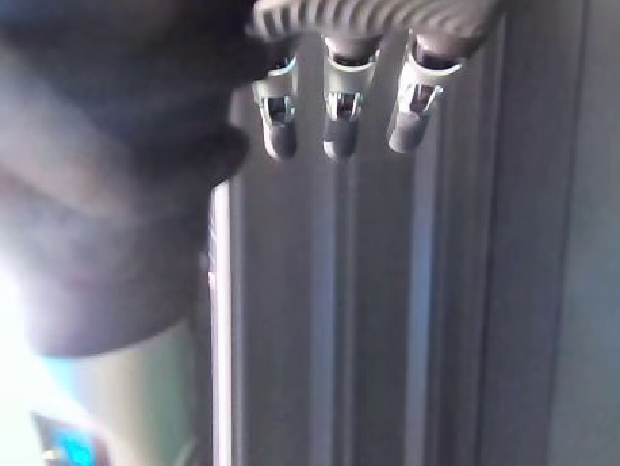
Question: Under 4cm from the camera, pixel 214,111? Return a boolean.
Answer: False

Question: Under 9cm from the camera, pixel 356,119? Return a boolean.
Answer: False

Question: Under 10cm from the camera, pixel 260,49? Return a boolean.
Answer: True

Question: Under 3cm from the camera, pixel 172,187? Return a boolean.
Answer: False

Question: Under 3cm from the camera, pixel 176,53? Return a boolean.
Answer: False

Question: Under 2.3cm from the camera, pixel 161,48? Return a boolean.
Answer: False

